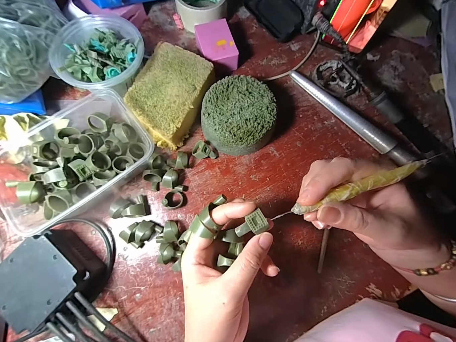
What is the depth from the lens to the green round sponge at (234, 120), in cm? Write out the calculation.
Edge pixels: (237, 75), (237, 156)
True size parallel to the image plane ≈ 11.7 cm
Size in pixels = 156 - 75 = 81 px
Focal length ≈ 200 px
Depth = focal length · true size / size in pixels = 200 · 11.7 / 81 = 28.9 cm
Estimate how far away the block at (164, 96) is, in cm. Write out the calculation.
Edge pixels: (201, 56), (157, 145)
True size parallel to the image plane ≈ 14.6 cm
Size in pixels = √((201 - 157)² + (145 - 56)²) = 99 px
Depth = focal length · true size / size in pixels = 200 · 14.6 / 99 = 29.5 cm
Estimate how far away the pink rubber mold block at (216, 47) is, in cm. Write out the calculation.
Edge pixels: (211, 21), (230, 70)
True size parallel to the image plane ≈ 8.6 cm
Size in pixels = √((230 - 211)² + (70 - 21)²) = 53 px
Depth = focal length · true size / size in pixels = 200 · 8.6 / 53 = 32.5 cm
